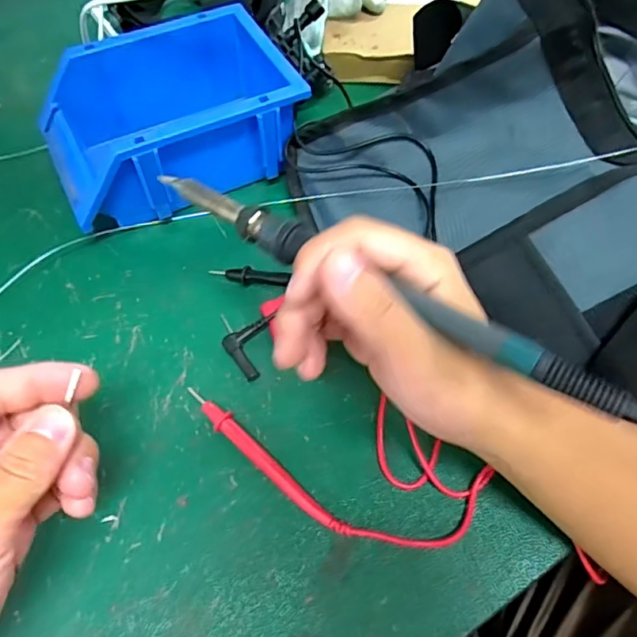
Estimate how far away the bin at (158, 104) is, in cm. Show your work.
Edge pixels: (50, 156), (309, 85)
Real span: about 20.5 cm
Span in pixels = sqrt((309 - 50)^2 + (156 - 85)^2) = 269 px
Focal length: about 530 px
Distance from the camera = focal length * real span / span in pixels = 530 * 20.5 / 269 = 40.4 cm
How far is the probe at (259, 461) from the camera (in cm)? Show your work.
Edge pixels: (187, 389), (345, 535)
Real span: about 12.5 cm
Span in pixels = sqrt((345 - 187)^2 + (535 - 389)^2) = 215 px
Distance from the camera = focal length * real span / span in pixels = 530 * 12.5 / 215 = 30.8 cm
